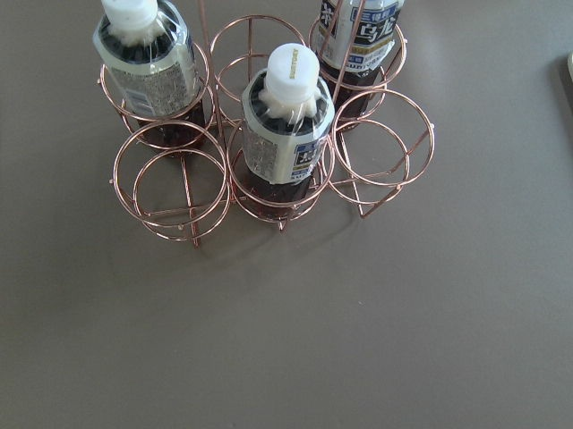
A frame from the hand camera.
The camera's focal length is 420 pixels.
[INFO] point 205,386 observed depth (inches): 15
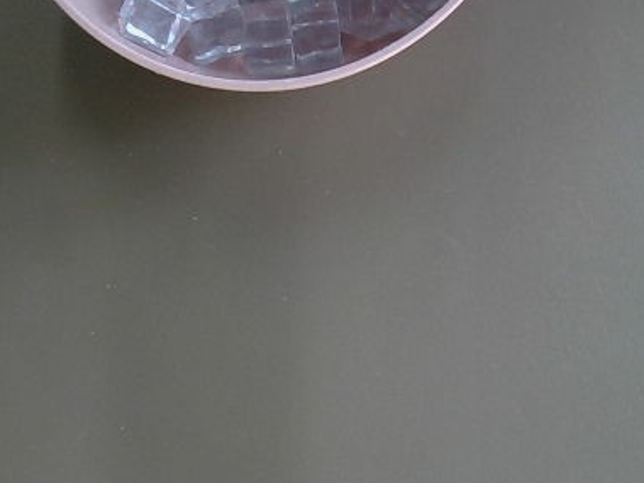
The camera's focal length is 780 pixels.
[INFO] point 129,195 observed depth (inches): 15
